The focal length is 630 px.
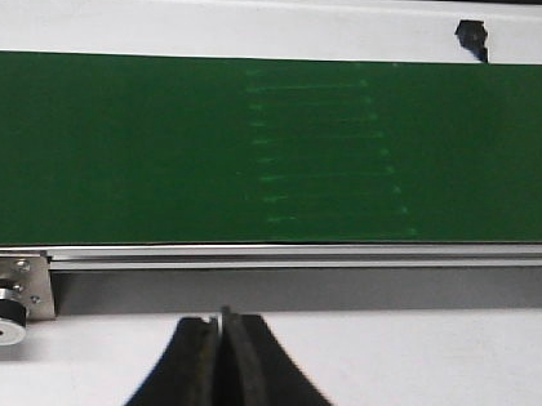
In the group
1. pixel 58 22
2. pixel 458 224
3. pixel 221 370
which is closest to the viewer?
pixel 221 370

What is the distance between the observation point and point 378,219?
1.143 ft

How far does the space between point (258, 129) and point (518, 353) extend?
204mm

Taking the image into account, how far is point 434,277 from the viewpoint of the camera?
1.371 ft

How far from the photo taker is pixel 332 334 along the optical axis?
38.0 cm

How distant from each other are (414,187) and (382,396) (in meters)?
0.12

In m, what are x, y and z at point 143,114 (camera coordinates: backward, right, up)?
(-0.373, -0.076, 0.053)

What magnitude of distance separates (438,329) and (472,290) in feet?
0.13

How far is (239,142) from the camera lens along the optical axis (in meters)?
0.37

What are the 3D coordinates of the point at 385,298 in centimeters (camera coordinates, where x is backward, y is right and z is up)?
(-40.2, 7.1, -6.0)

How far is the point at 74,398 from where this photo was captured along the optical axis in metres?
0.33

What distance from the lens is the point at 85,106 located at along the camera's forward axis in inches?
14.54

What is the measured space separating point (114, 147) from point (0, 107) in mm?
73

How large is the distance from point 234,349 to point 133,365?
26.2 centimetres

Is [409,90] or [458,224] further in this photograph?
[409,90]

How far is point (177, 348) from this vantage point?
103 mm

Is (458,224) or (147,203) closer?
(147,203)

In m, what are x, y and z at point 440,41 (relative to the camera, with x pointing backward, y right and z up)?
(-0.577, 0.148, 0.142)

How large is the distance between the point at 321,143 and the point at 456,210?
3.29 inches

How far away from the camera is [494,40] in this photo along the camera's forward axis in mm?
593

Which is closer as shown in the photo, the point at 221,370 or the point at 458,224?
the point at 221,370

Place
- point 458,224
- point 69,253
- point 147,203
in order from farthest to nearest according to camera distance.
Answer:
1. point 458,224
2. point 147,203
3. point 69,253

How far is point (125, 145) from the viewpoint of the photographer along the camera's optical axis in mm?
355
